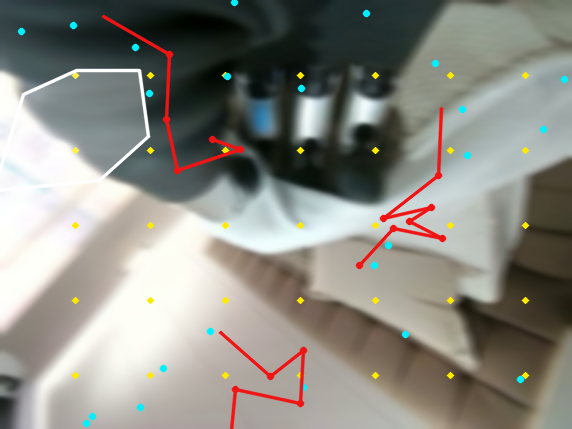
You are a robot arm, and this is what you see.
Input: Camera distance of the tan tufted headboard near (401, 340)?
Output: 1.13 m
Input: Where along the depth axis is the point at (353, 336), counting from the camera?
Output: 1.25 m
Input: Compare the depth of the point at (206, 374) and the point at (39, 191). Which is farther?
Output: The point at (39, 191)
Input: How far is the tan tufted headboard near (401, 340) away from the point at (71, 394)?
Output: 2.36 m
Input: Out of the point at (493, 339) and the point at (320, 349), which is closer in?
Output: The point at (493, 339)
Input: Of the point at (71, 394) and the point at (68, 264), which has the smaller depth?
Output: The point at (71, 394)
